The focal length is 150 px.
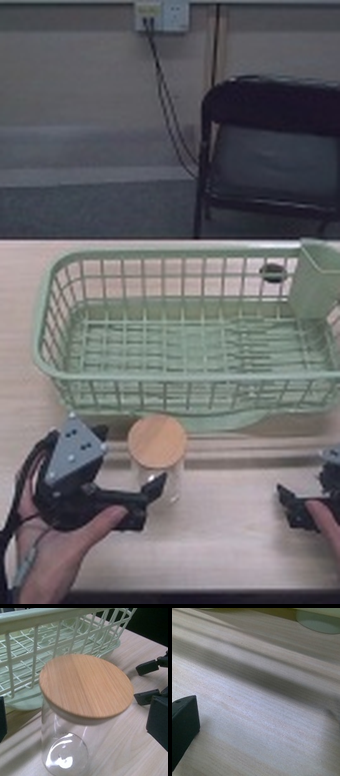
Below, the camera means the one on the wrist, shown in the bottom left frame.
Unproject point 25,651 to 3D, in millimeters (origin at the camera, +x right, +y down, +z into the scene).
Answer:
(-122, -84, 302)

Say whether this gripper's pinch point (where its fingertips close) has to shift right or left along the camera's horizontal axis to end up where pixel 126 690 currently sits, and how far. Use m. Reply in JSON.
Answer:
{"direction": "right", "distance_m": 0.036}

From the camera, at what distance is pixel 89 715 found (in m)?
0.091

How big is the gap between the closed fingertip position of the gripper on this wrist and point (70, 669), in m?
0.025

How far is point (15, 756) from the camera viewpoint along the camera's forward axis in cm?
18.0

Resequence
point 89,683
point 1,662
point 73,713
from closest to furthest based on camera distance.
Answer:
point 73,713 < point 89,683 < point 1,662

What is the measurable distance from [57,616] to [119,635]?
0.685 ft

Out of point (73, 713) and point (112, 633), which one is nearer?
point (73, 713)

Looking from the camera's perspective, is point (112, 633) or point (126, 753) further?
point (112, 633)

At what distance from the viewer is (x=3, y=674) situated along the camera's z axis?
0.835ft

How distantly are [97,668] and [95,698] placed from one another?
0.114ft

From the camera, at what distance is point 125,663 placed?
1.251 feet

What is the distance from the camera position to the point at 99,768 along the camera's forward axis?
19.5 centimetres

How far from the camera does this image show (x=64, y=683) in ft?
0.346

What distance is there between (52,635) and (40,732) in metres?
0.244

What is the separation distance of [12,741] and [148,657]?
1.258 feet

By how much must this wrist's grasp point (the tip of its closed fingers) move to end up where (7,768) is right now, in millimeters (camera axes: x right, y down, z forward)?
(-84, 85, 56)

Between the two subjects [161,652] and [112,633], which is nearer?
[112,633]

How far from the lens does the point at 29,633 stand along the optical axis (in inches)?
13.64

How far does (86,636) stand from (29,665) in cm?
14.1

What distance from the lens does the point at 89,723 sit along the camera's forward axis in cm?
9.6

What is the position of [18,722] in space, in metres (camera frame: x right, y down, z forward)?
(-0.097, 0.046, 0.214)

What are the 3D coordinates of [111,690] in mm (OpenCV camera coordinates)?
(19, -1, 111)

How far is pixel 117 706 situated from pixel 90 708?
0.018 metres

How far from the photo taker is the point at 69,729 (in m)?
0.103

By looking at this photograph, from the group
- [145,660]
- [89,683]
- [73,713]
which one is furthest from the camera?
[145,660]

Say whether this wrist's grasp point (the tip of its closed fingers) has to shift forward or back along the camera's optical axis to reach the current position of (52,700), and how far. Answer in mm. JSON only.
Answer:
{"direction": "back", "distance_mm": 21}
